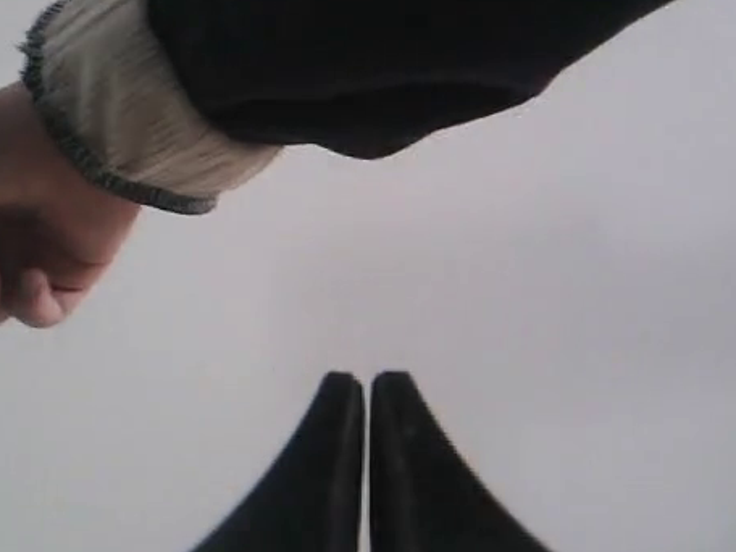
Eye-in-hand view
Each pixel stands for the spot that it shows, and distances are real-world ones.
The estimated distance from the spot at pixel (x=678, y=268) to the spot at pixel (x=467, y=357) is 7.3in.
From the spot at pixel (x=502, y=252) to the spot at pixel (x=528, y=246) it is 0.9in.
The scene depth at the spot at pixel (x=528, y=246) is 25.3in.
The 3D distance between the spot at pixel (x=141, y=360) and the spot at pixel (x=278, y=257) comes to 5.3in.
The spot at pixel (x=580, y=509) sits 25.9in from the camera.
